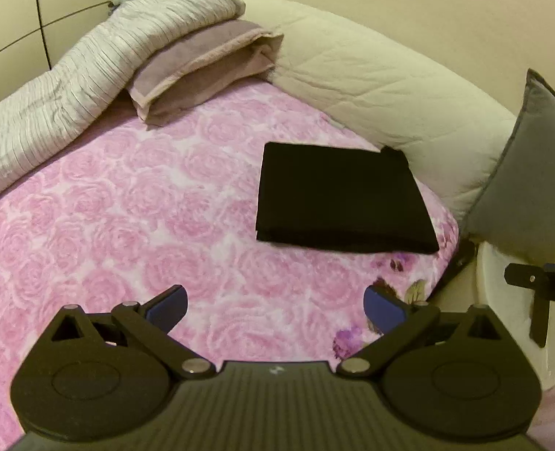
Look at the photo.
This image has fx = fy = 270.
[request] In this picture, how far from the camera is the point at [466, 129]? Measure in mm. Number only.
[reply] 494
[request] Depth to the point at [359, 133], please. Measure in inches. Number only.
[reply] 26.6
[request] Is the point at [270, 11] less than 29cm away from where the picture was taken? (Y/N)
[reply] N
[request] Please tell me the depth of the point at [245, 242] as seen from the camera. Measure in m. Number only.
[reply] 0.486
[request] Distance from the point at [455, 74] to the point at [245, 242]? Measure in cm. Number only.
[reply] 65.8
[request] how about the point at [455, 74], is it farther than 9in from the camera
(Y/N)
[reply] Y
